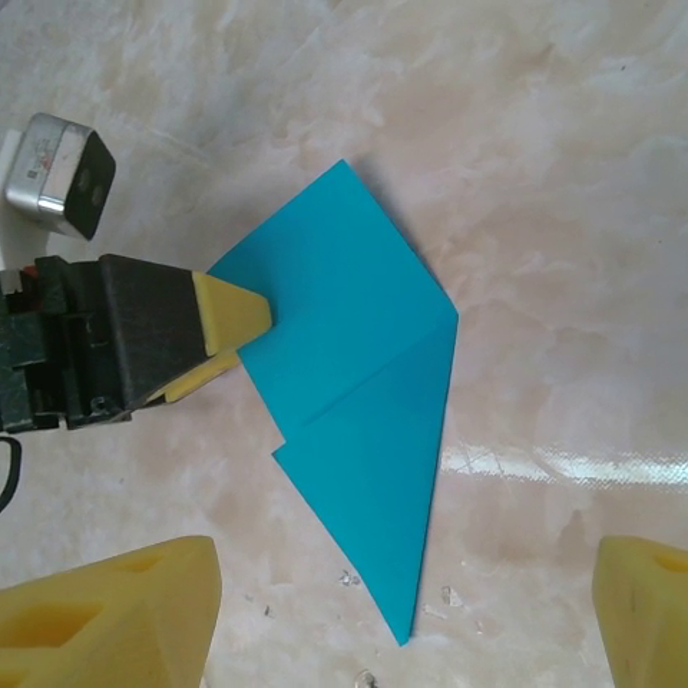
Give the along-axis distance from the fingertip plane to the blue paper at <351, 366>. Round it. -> About 0.15 m.
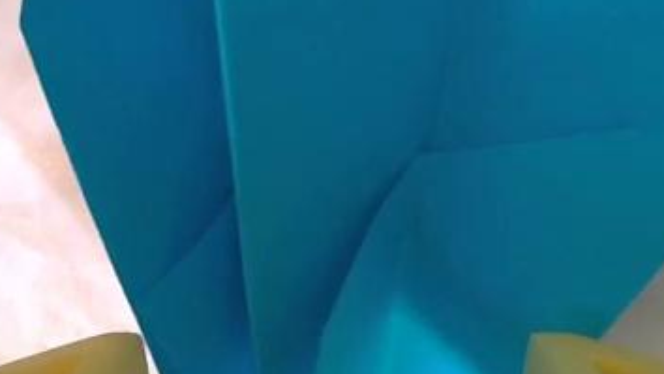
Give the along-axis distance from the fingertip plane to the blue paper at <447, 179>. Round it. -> About 0.03 m.
